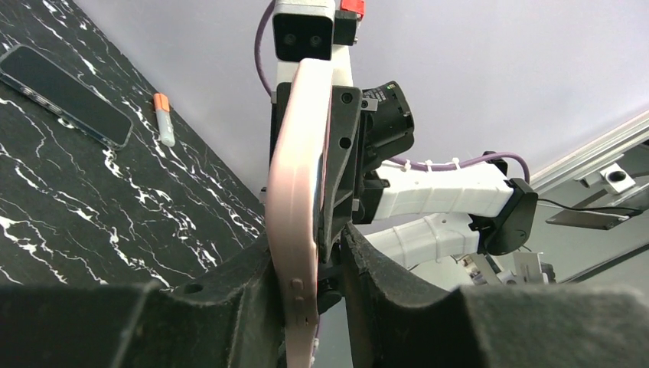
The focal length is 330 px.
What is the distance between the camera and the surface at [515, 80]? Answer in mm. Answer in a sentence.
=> The camera is separated from the surface at [515, 80] by 646 millimeters.
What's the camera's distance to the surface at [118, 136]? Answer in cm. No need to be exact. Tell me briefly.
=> The depth of the surface at [118, 136] is 45 centimeters.
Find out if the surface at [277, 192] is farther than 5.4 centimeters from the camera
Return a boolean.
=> True
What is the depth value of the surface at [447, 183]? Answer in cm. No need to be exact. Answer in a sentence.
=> The estimated depth of the surface at [447, 183] from the camera is 40 centimeters.
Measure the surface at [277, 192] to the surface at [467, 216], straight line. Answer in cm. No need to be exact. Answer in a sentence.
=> As the crow flies, the surface at [277, 192] to the surface at [467, 216] is 45 centimeters.
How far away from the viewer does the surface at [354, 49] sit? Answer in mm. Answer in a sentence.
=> The camera is separated from the surface at [354, 49] by 625 millimeters.
